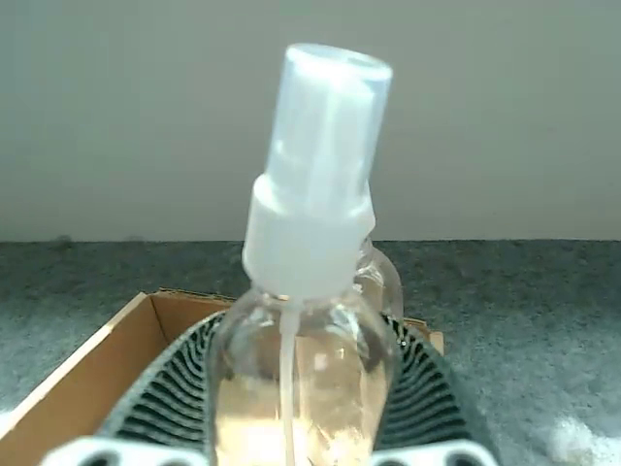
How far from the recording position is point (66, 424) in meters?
0.18

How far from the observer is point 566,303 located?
26.5 centimetres

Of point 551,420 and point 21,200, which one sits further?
point 21,200

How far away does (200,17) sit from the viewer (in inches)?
10.83

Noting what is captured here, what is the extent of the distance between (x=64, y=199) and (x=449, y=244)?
1.000ft

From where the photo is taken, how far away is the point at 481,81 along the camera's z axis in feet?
0.92

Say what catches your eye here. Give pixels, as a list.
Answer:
- upright clear bottle (302,389)

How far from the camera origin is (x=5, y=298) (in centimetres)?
30.1

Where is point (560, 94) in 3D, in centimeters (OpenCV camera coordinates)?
(15.3, -8.9, 28.1)

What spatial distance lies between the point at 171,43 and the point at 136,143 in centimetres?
7.8

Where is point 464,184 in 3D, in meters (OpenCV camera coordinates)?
(0.103, -0.035, 0.316)

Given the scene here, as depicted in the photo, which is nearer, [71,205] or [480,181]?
[480,181]

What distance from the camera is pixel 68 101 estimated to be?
0.31 metres

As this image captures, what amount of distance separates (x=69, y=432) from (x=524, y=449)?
188 millimetres

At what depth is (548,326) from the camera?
247 millimetres

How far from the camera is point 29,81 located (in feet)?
1.00

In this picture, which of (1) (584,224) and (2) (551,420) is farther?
(1) (584,224)

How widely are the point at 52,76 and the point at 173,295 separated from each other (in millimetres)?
191
